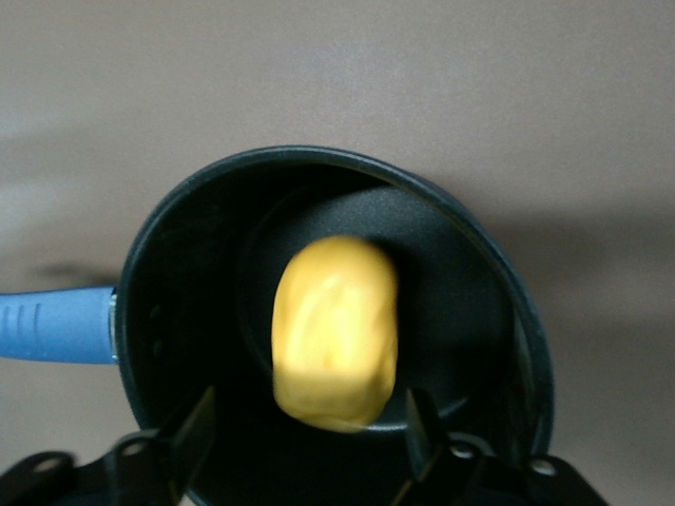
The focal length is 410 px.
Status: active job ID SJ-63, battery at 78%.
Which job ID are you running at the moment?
The active job ID is SJ-63.
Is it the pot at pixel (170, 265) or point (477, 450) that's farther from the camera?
the pot at pixel (170, 265)
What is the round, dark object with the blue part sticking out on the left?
It is a cooking pot with a blue handle.
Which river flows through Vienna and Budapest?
The Danube
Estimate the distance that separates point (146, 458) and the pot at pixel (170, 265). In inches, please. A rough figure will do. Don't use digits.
four inches
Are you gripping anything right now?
No, my jaws look open with nothing held between them.
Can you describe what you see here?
A smooth yellow lump, a bit like a potato, sits inside a dark pot with a blue handle on a plain greyish-brown surface, with my open gripper jaws at the bottom.
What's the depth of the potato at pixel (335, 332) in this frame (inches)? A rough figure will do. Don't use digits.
six inches
